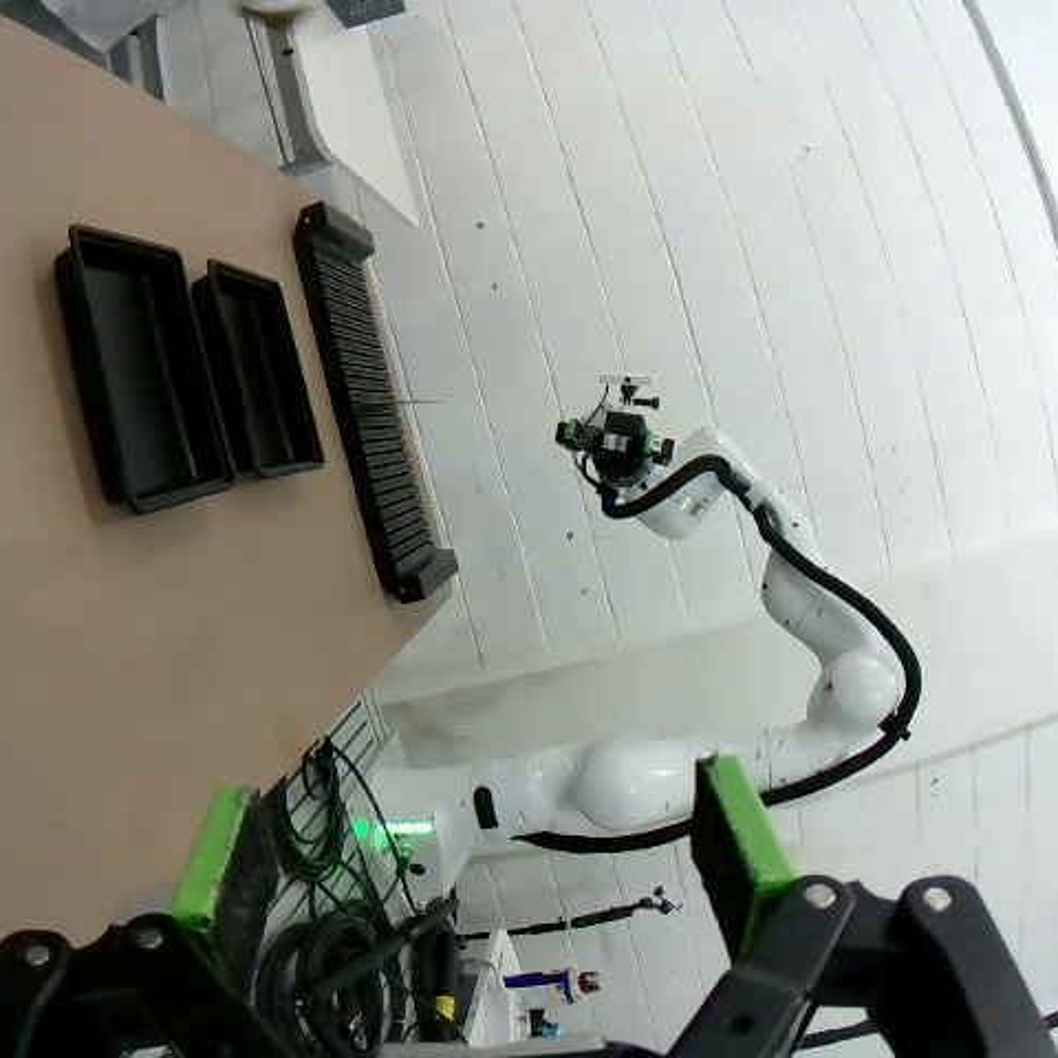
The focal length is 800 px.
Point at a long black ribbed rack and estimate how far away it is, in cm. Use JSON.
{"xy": [333, 243], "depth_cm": 90.7}
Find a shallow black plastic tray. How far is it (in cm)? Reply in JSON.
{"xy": [133, 336], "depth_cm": 51.5}
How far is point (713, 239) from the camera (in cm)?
192.4
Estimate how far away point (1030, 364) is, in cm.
180.7
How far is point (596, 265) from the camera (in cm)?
198.3
